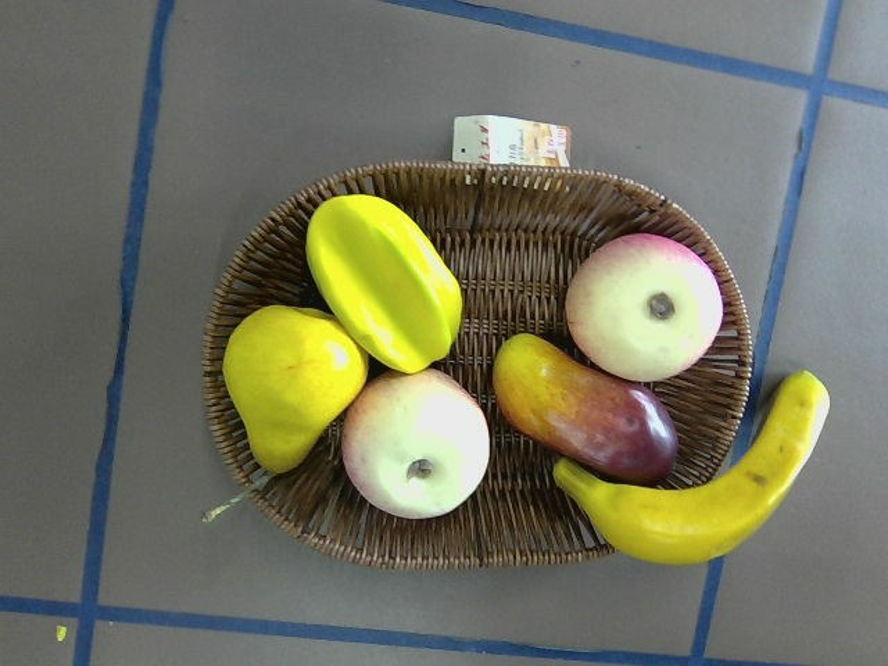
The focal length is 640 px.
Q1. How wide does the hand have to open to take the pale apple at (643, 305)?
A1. Approximately 8.0 centimetres.

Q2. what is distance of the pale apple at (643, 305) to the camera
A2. Approximately 33.0 centimetres.

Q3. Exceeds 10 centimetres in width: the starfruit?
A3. No.

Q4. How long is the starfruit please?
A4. Approximately 10.0 centimetres.

